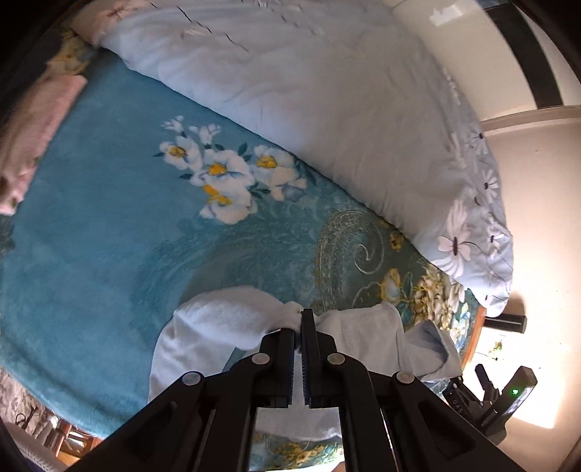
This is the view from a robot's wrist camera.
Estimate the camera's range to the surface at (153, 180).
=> 9.8 inches.
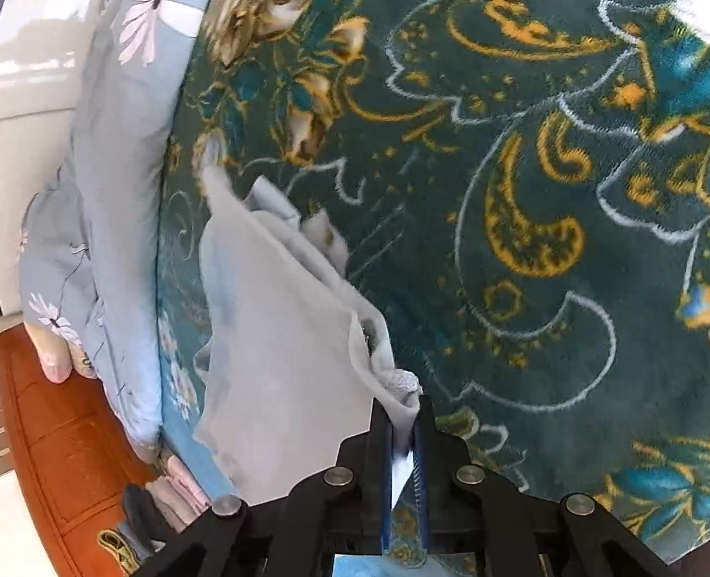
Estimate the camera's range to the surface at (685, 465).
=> 3.7 inches.
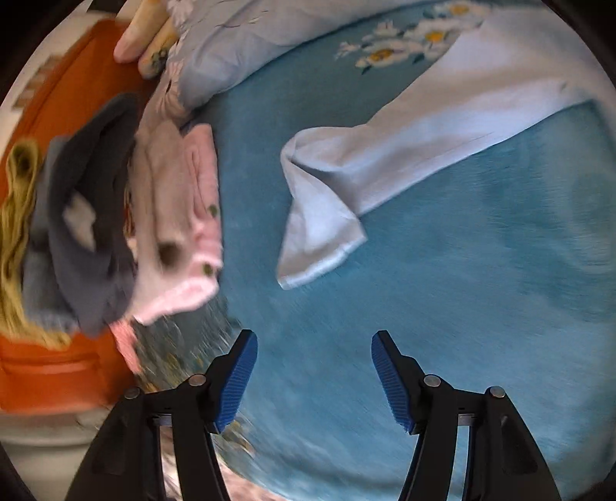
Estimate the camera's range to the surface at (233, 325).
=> 7.6 inches.
